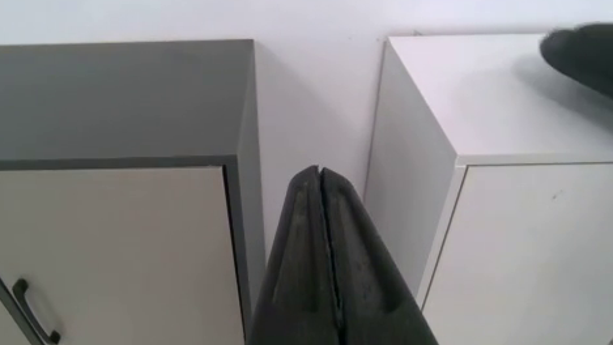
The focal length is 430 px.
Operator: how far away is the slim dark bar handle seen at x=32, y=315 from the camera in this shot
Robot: 439 mm
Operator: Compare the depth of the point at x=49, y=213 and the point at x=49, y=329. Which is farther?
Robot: the point at x=49, y=329
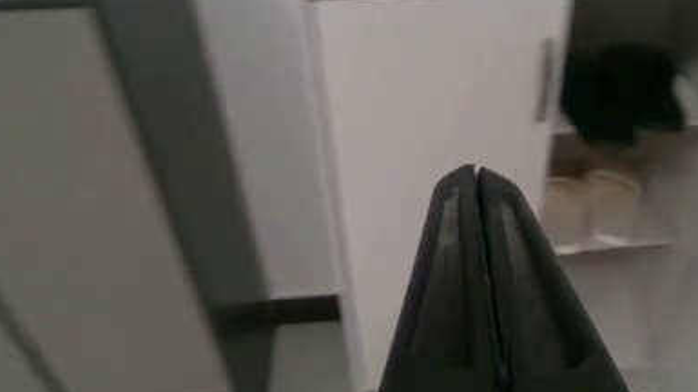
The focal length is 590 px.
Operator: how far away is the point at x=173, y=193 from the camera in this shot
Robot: 718 mm
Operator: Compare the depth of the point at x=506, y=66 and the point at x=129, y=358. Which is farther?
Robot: the point at x=129, y=358
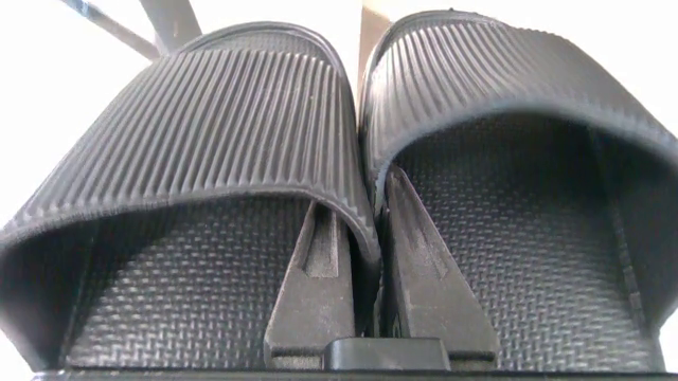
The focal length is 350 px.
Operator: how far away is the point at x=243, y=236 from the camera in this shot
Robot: 105 mm
